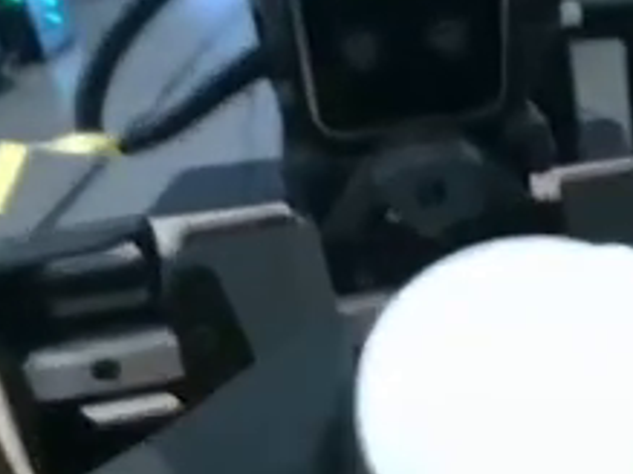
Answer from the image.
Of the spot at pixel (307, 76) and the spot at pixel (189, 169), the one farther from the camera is the spot at pixel (189, 169).
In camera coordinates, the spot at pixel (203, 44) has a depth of 442 centimetres.
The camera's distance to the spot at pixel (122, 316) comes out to 20 centimetres.
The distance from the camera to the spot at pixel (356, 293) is 20 centimetres.
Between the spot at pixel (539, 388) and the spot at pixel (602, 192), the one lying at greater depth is the spot at pixel (602, 192).
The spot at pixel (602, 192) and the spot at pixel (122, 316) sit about 10 centimetres from each other.
